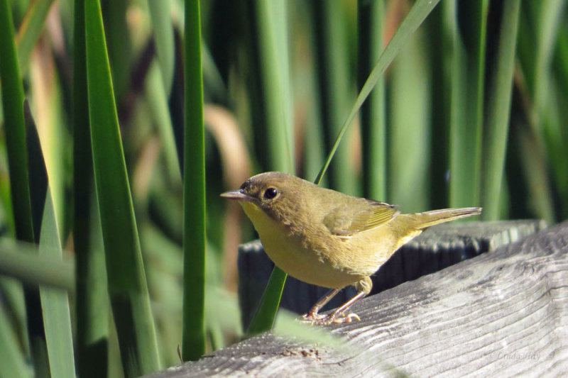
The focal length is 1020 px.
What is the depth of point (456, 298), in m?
0.365
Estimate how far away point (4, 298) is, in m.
0.480
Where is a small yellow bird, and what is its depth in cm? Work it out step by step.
Position in the image: (329, 233)
Opposite edges: (221, 195), (478, 212)
Size in the image = √((478 − 221)² + (212 − 195)²) = 258 px
Real size ≈ 11.8 cm
Distance from the camera = focal length × real size / size in the image = 1020 × 11.8 / 258 = 46.7 cm
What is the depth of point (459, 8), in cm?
47.2
